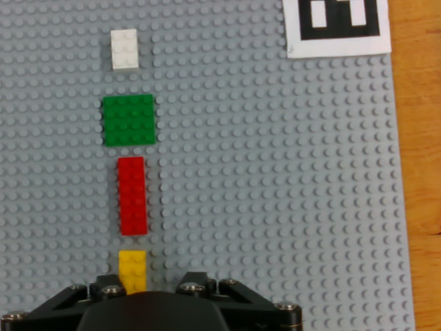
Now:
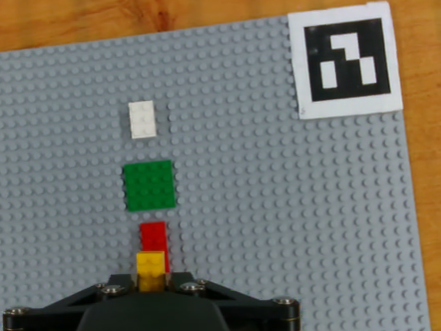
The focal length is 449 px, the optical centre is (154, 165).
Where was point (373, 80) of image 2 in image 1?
[363, 22]
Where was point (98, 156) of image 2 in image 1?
[75, 87]
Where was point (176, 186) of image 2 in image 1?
[156, 122]
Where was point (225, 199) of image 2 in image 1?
[208, 137]
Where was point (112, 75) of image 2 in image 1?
[94, 3]
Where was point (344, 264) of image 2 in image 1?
[326, 208]
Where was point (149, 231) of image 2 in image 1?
[126, 166]
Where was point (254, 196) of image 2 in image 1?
[238, 135]
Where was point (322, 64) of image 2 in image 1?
[313, 3]
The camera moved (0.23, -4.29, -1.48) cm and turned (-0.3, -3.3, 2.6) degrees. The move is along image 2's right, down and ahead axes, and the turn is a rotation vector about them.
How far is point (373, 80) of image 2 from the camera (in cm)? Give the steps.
Same point in image 1: (363, 22)
Lens distortion: small
Corrected for the turn = (363, 22) rotated by (0.3, 3.3, -2.6) degrees = (389, 5)
Disparity in y = 5 - 80 = -75 px
Pixels from centre = 5 - 165 = -160 px
Depth = (focal length · move down - pixels from centre · move ahead) / disparity = (449 · (-4.29) - (-160) · (-1.48)) / (-75) = (-1926.21 - 236.8) / (-75) = -2163.01 / (-75) = 28.8 cm
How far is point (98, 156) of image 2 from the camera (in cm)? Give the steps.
Same point in image 1: (75, 87)
Lens distortion: small
Corrected for the turn = (75, 87) rotated by (0.3, 3.3, -2.6) degrees = (98, 88)
Disparity in y = 88 - 156 = -68 px
Pixels from centre = 88 - 165 = -77 px
Depth = (focal length · move down - pixels from centre · move ahead) / disparity = (449 · (-4.29) - (-77) · (-1.48)) / (-68) = (-1926.21 - 113.96) / (-68) = -2040.17 / (-68) = 30.0 cm
